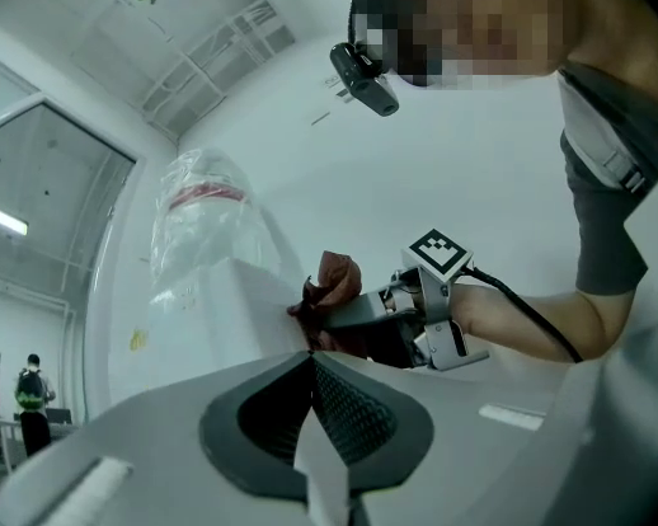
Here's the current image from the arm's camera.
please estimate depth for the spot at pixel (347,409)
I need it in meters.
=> Approximately 0.073 meters.
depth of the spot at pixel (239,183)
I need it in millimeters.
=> Approximately 384 millimeters.
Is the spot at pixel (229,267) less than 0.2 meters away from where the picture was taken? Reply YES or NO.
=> YES.
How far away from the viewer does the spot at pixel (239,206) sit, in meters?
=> Approximately 0.325 meters.
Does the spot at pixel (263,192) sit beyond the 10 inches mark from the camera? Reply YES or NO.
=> YES.
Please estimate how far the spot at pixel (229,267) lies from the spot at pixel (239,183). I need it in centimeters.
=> Approximately 32.6 centimeters.
